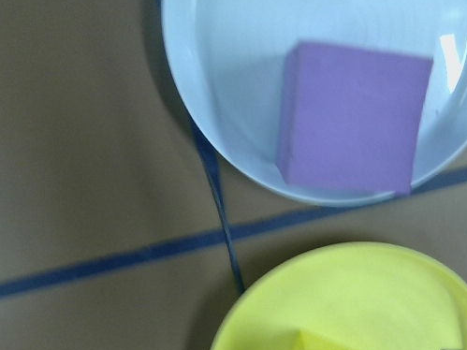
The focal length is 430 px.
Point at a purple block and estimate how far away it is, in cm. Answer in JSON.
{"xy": [354, 115], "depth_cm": 18.6}
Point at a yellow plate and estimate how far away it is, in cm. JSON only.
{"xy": [382, 299], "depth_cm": 27.9}
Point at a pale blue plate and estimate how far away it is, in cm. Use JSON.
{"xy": [251, 36], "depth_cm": 24.0}
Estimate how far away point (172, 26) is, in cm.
22.7
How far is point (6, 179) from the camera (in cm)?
24.9
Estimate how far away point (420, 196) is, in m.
0.269
